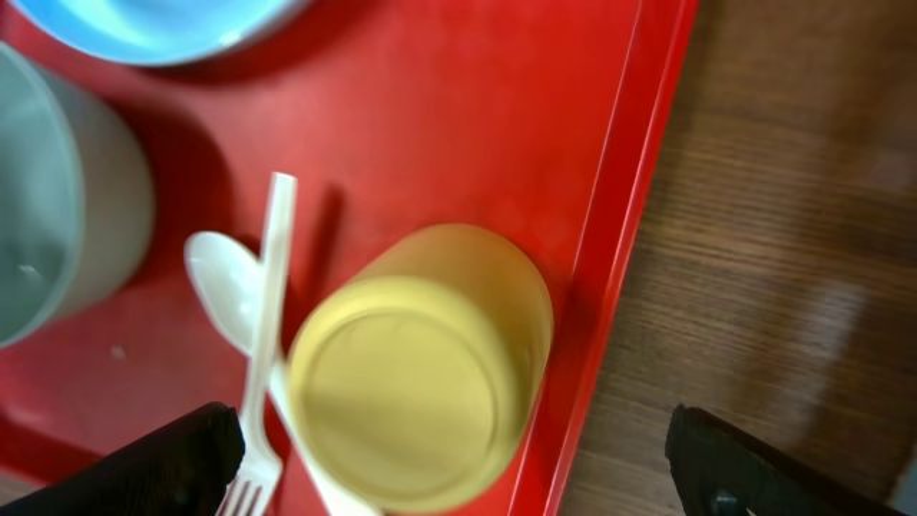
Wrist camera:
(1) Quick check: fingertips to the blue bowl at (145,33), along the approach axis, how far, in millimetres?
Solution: 137 mm.
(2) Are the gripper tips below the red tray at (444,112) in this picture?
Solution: Yes.
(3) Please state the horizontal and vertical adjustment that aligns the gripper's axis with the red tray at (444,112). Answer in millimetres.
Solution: 4 mm to the left and 47 mm up.
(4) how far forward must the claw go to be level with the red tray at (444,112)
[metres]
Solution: 0.113 m.
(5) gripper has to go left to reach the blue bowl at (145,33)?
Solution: Yes.
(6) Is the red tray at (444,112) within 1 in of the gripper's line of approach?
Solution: No.
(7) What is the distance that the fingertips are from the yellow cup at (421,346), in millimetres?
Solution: 18 mm.
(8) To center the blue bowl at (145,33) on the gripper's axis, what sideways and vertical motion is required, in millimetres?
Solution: 128 mm to the left and 76 mm up.
